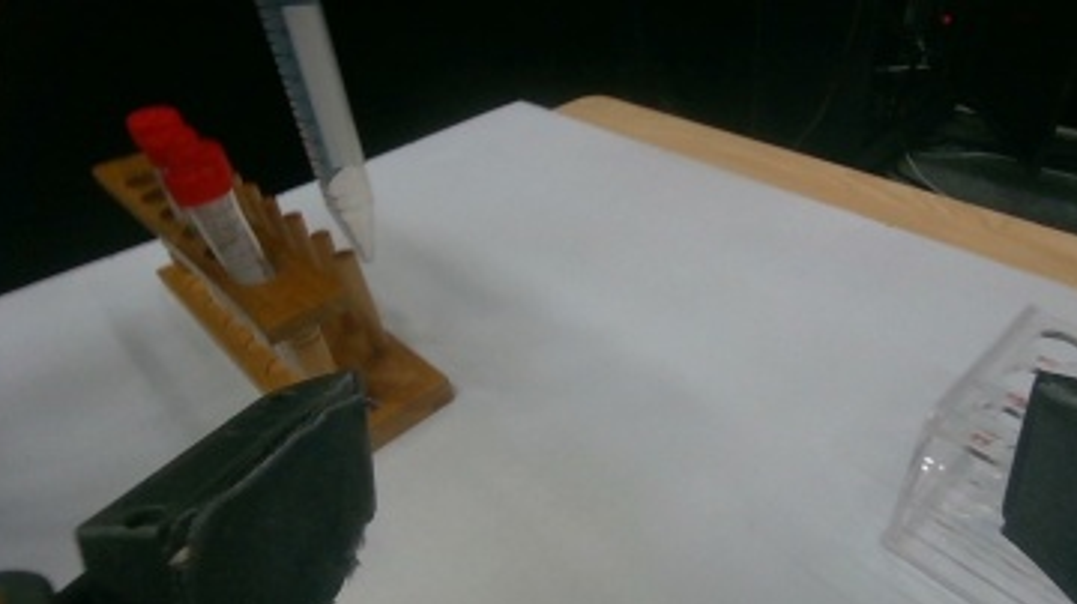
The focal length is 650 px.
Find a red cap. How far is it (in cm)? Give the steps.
Position in the image: (195, 174)
Edges: (169, 189), (225, 161)
Apparent size = √((225 − 169)² + (189 − 161)²) = 63 px
Physical size ≈ 2.2 cm
Distance = focal length × physical size ÷ apparent size = 650 × 2.2 ÷ 63 = 22.7 cm
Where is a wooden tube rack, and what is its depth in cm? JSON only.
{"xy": [294, 324], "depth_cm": 24.9}
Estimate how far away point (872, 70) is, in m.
1.521
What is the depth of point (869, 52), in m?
1.474
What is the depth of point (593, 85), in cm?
160.9
